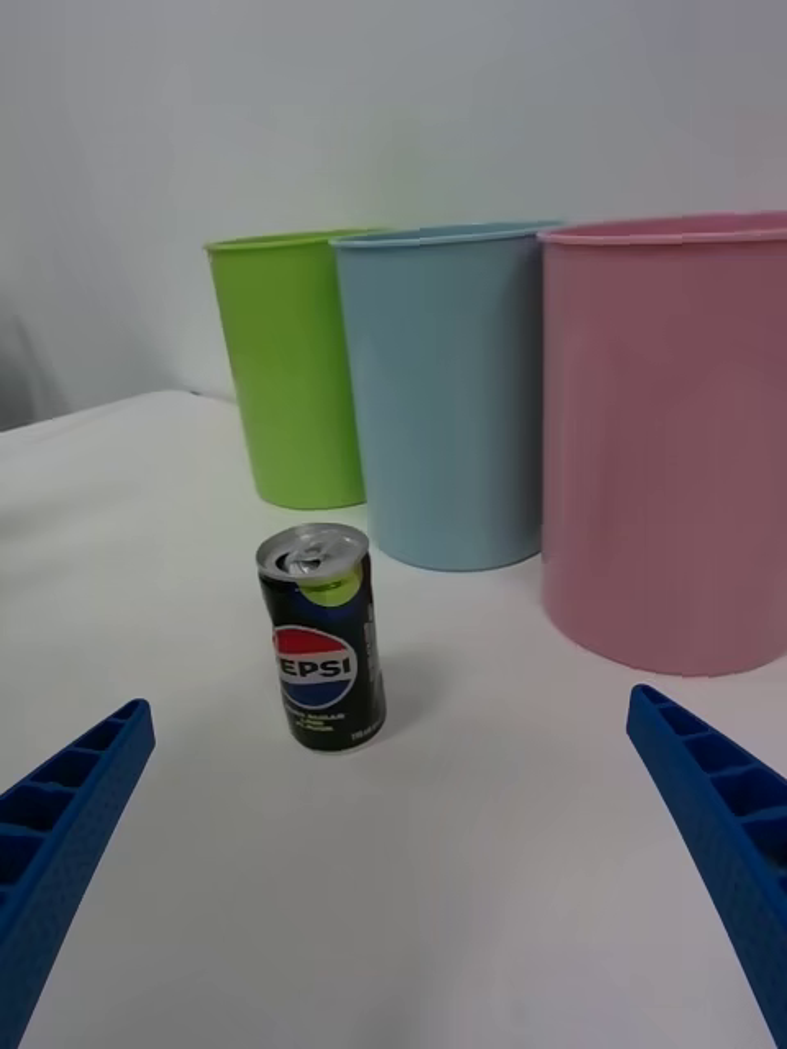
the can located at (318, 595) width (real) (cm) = 5
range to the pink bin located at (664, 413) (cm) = 29
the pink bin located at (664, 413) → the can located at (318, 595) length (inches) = 7
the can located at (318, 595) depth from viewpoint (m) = 0.28
